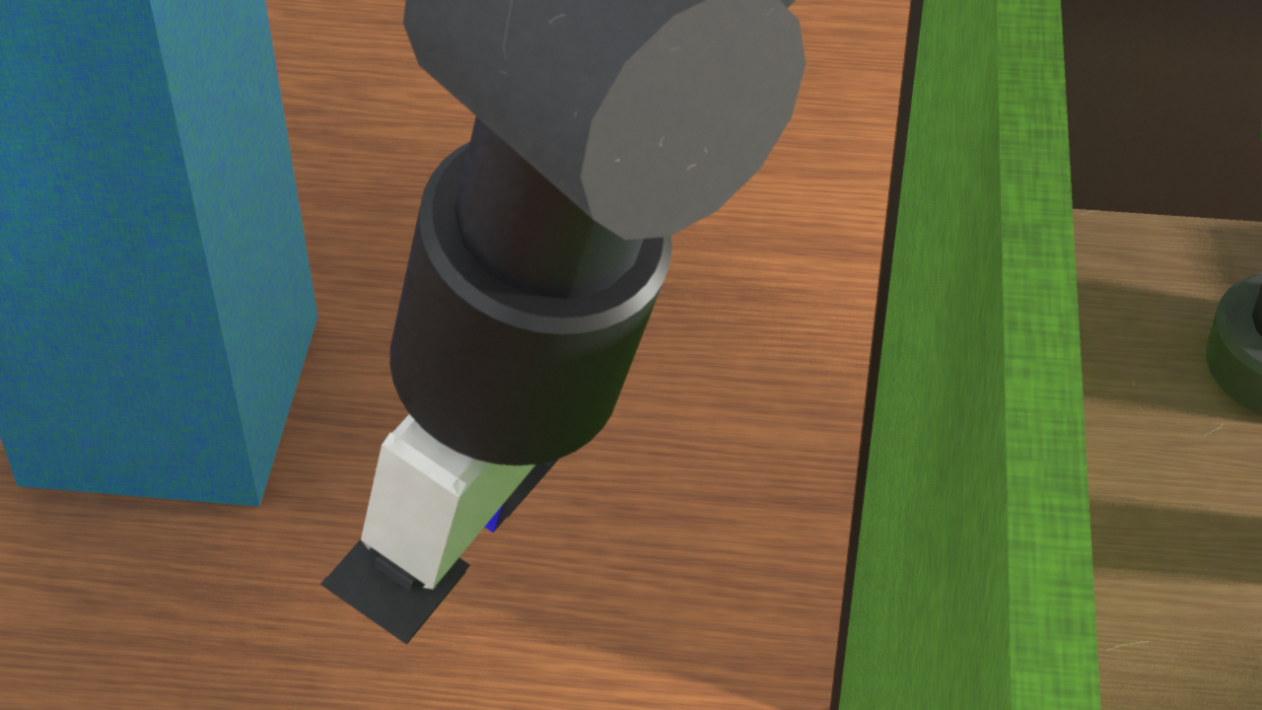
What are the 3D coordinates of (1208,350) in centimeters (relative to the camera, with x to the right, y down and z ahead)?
(31.1, -0.2, 109.6)

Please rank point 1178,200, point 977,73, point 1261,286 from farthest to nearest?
point 1178,200 → point 1261,286 → point 977,73

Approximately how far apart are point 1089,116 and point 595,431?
0.80m

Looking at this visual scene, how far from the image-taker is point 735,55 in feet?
1.51

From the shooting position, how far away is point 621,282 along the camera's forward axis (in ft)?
1.75

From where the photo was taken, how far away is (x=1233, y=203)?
134.2cm

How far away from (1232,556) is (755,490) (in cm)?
102.7

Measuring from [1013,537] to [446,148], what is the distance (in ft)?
6.36

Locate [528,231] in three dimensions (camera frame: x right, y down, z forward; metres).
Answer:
(-0.025, -0.031, 0.507)

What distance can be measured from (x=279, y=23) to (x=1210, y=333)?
168.9 cm

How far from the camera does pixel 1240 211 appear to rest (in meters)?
1.35

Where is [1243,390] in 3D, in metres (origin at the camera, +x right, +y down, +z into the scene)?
(0.322, 0.018, 1.069)

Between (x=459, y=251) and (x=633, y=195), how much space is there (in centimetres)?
7.7

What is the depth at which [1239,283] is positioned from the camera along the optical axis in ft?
3.60

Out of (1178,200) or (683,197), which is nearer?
(683,197)

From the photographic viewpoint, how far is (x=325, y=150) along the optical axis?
7.821ft

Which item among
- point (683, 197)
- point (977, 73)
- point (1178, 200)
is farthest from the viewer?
point (1178, 200)

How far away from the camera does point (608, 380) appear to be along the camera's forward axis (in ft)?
1.84

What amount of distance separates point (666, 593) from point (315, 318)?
1.694 ft

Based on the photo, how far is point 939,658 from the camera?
66.9 cm

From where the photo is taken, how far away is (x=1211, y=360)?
1.09 metres

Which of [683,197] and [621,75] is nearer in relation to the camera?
[621,75]

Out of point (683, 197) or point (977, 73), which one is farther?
point (977, 73)
